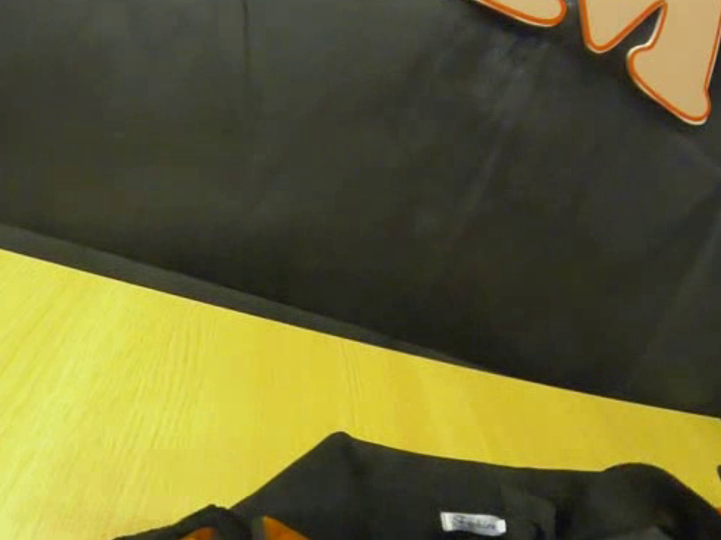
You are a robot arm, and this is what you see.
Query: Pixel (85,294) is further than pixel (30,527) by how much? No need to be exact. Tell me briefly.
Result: Measured from the camera, pixel (85,294) sits behind pixel (30,527) by 140 mm.
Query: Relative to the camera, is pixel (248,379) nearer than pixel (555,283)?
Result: Yep
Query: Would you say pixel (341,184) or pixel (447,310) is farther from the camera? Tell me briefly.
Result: Comparing how far pixel (341,184) and pixel (447,310) are from the camera, the farther is pixel (447,310).
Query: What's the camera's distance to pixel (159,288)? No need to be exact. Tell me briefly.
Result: From the lens, pixel (159,288) is about 351 mm away.
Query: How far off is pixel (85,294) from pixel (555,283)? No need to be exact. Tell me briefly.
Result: Going straight from pixel (555,283) to pixel (85,294) covers 419 mm.
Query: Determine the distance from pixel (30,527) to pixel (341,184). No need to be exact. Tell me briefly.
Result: Straight-line distance, pixel (30,527) to pixel (341,184): 323 mm.
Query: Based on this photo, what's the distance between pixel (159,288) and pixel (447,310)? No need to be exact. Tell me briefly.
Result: A straight line from pixel (159,288) to pixel (447,310) would be 261 mm long.
